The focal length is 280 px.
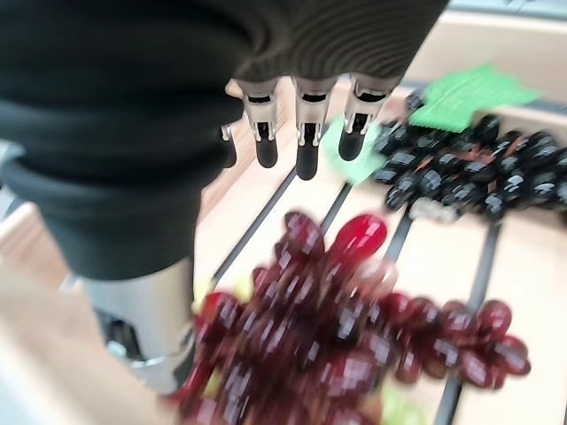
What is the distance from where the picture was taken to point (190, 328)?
83 mm

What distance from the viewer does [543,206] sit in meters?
0.237

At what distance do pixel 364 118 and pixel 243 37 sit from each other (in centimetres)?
10.3

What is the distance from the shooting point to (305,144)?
16.1 cm

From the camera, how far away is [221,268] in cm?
29.8

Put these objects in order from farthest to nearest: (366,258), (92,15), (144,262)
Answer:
1. (366,258)
2. (144,262)
3. (92,15)

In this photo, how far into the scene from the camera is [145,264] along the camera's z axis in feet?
0.208

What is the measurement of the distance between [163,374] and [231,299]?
75 mm

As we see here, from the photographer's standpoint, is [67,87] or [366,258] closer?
[67,87]

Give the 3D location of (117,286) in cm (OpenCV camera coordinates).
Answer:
(-3.5, 1.4, 6.5)

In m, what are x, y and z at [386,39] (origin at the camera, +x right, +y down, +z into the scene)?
(0.028, -0.045, 0.067)

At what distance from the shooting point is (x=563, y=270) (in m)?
0.221

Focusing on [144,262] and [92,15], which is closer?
[92,15]

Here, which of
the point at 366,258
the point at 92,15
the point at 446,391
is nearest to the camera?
the point at 92,15

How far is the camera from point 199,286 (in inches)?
11.53

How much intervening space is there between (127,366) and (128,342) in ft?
0.036

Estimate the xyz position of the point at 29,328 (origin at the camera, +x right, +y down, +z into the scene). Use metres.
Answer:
(-0.161, 0.069, 0.186)

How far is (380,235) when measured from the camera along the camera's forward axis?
0.402 feet

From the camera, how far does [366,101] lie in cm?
12.2

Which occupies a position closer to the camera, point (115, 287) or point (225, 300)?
point (115, 287)

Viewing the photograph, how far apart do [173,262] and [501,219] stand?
294mm

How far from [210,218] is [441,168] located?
0.827ft
